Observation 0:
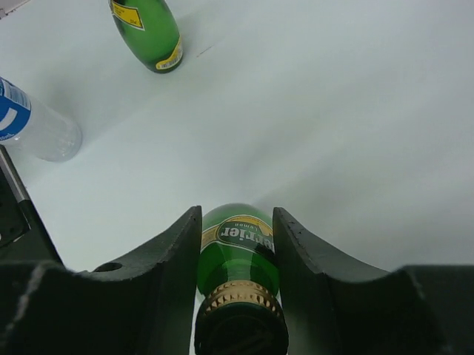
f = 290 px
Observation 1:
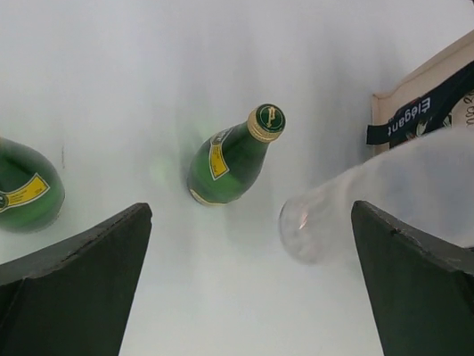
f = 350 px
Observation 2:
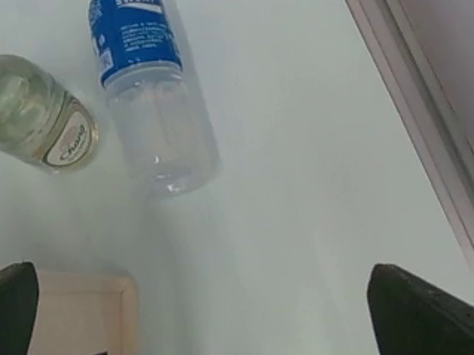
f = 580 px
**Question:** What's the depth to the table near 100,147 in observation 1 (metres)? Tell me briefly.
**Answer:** Around 0.405 m.

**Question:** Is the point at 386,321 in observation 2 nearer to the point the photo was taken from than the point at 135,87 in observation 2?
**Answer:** yes

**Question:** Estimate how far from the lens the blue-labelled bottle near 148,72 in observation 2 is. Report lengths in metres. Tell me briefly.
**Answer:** Depth: 0.438 m.

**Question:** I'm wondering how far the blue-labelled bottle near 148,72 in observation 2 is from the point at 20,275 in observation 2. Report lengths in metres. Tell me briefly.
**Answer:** approx 0.320 m

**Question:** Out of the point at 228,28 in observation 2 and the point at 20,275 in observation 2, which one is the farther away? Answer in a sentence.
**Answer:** It's the point at 228,28 in observation 2.

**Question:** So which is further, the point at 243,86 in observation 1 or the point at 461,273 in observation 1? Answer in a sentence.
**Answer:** I think the point at 243,86 in observation 1.

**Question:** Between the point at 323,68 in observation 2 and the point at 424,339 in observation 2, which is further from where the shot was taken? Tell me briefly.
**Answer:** The point at 323,68 in observation 2, by depth.

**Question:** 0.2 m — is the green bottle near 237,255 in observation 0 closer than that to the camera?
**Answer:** yes

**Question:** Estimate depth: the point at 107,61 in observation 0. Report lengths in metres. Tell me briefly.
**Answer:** Estimated at 0.425 m.

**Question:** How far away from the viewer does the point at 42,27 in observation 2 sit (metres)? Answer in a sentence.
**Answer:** I'd say 0.526 m.

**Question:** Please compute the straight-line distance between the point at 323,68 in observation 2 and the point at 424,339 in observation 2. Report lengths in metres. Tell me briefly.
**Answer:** Straight line: 0.387 m.

